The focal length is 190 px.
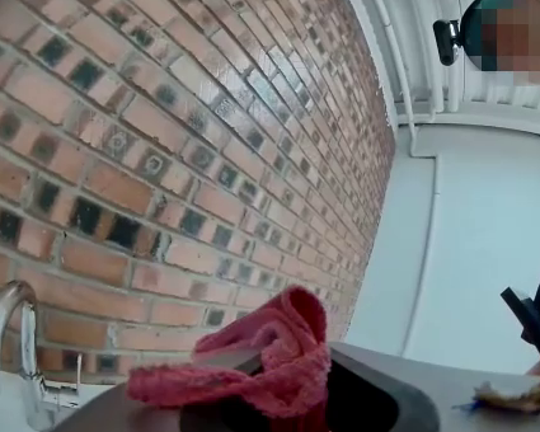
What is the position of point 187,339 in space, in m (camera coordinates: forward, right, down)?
(0.378, -0.199, 0.265)

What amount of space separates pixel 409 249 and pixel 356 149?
75.7 centimetres

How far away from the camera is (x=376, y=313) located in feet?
3.207

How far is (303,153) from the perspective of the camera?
60.2 centimetres

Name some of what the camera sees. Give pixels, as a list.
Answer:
- pink cloth (273,361)

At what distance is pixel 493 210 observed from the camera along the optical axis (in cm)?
71.8

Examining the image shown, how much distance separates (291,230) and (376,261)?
0.889 meters

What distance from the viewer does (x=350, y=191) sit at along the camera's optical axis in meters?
0.862

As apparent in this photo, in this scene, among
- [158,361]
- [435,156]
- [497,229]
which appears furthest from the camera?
[435,156]

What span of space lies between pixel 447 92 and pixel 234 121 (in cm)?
165.5

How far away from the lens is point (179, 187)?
1.208ft

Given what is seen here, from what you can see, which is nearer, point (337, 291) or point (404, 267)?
point (337, 291)

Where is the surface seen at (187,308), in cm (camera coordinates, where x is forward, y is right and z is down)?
(38.3, -18.4, 18.8)

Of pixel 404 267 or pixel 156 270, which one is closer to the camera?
pixel 156 270

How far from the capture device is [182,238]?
0.376 m

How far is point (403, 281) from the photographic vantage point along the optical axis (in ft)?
3.154

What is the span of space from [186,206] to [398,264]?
1230 mm

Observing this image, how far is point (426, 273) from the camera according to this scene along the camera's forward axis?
866 mm
